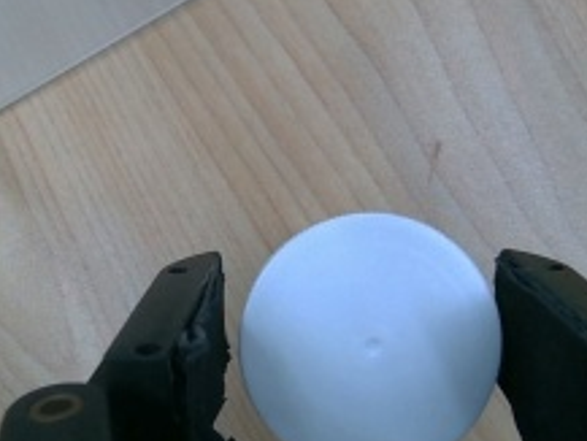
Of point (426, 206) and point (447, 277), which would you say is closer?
point (447, 277)

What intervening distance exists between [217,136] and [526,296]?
0.273 feet

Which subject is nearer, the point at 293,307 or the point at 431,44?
the point at 293,307

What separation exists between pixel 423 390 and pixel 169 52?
100 millimetres

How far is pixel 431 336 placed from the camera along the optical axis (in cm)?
8.2

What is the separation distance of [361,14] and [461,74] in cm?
2.8

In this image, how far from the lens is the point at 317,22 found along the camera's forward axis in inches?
5.64

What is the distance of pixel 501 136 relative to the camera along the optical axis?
144mm

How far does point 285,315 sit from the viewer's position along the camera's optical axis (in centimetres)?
8.3

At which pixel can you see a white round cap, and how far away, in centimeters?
[366,342], 8.2 centimeters

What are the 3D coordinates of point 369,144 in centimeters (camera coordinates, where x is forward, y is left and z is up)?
(14.2, -1.8, 1.8)

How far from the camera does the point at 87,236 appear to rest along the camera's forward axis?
139mm

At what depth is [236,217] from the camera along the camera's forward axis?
0.141m

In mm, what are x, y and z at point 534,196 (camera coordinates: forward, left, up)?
(143, -59, 6)

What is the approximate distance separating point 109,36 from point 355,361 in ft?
0.329

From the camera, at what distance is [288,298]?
3.30 inches

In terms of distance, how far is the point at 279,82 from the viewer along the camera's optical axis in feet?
0.467
